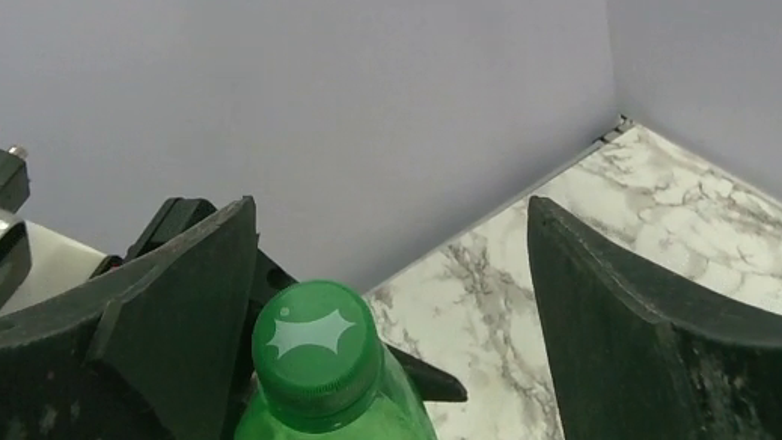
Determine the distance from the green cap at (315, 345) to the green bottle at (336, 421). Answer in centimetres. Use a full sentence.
Measured point to point, the green cap at (315, 345) and the green bottle at (336, 421) are 2.1 cm apart.
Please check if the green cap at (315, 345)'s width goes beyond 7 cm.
Nope
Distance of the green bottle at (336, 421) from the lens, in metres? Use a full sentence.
The green bottle at (336, 421) has a depth from the camera of 0.140 m.
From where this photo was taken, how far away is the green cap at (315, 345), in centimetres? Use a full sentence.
Looking through the camera, the green cap at (315, 345) is about 13.4 cm away.
